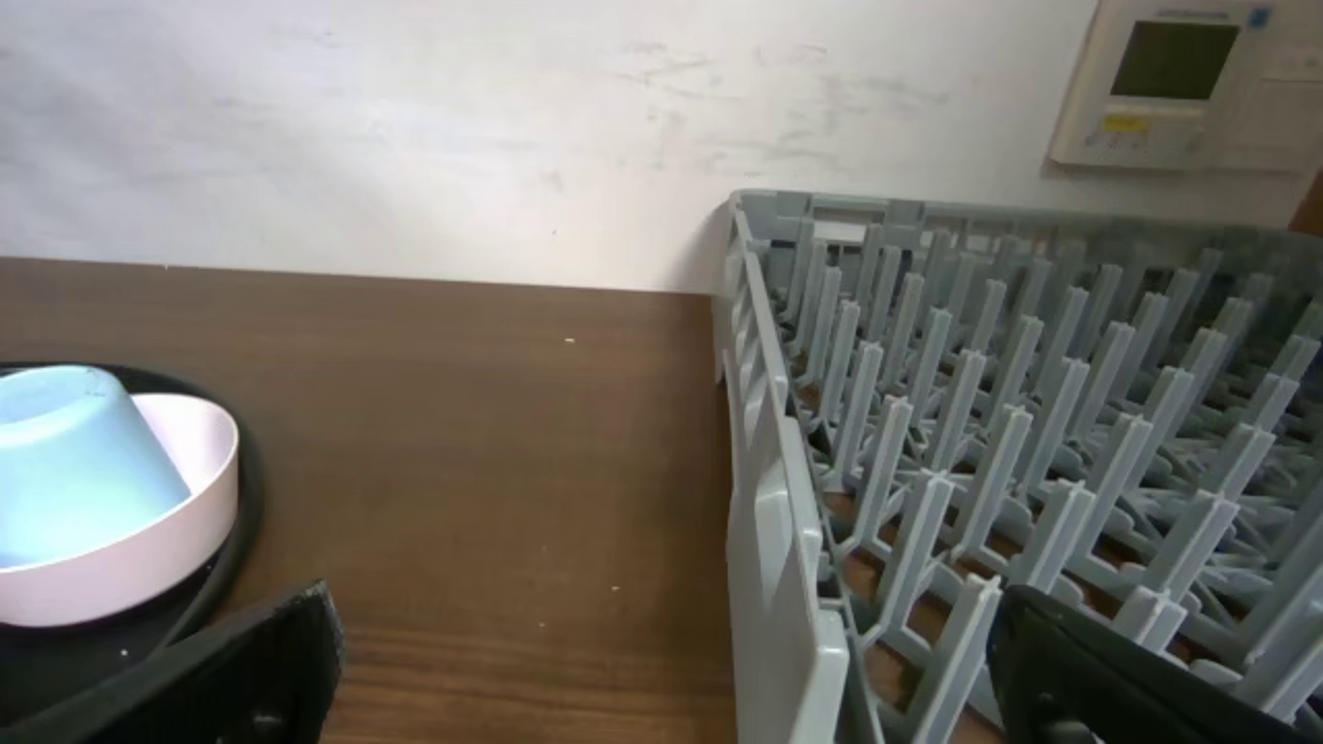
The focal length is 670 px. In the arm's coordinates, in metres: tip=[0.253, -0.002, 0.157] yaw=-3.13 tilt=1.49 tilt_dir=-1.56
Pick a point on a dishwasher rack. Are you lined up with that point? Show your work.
Dishwasher rack: at (1013, 447)
Going straight down, the gripper lands: below the image
Gap right in the image ≈ 0.166 m
Gap up in the image ≈ 0.181 m
Image right, in the arm's axes = (cos(yaw), sin(yaw)) = (cos(-3.13), sin(-3.13)) = (-1.000, -0.012)
Image up, in the arm's axes = (-sin(yaw), cos(yaw)) = (0.012, -1.000)
Move = gap right · image right + gap up · image up = 0.166 · (-1.000, -0.012) + 0.181 · (0.012, -1.000) = (-0.164, -0.183) m
New position = tip + move = (0.253, -0.002) + (-0.164, -0.183) = (0.089, -0.185) m
Length of the move = √((-0.164)² + (-0.183)²) = 0.246 m
Lined up (within 0.02 m)? 0.246 ≥ 0.02, so no
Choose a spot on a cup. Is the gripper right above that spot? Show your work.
Cup: at (89, 476)
Going straight down, the gripper lands: below the image
Gap right in the image ≈ -0.221 m
Gap up in the image ≈ 0.143 m
Image right, in the arm's axes = (cos(yaw), sin(yaw)) = (cos(-3.13), sin(-3.13)) = (-1.000, -0.012)
Image up, in the arm's axes = (-sin(yaw), cos(yaw)) = (0.012, -1.000)
Move = gap right · image right + gap up · image up = -0.221 · (-1.000, -0.012) + 0.143 · (0.012, -1.000) = (0.223, -0.140) m
New position = tip + move = (0.253, -0.002) + (0.223, -0.140) = (0.476, -0.142) m
Length of the move = √(0.223² + (-0.140)²) = 0.263 m
Lined up (within 0.02 m)? 0.263 ≥ 0.02, so no
